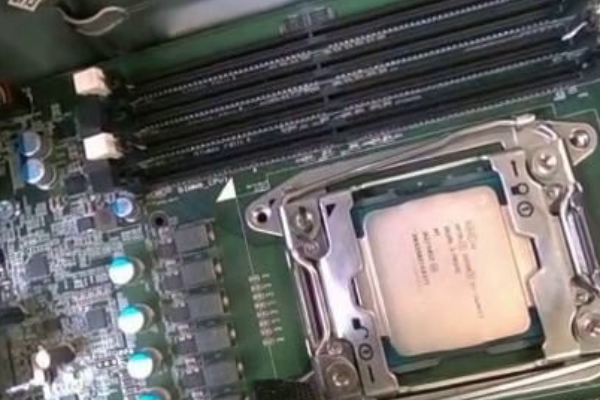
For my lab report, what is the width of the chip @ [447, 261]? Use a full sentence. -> From the image, the width of the chip @ [447, 261] is estimated at 45 millimetres.
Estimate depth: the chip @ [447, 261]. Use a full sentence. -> Relative to the camera, the chip @ [447, 261] sits at a depth of 163 millimetres.
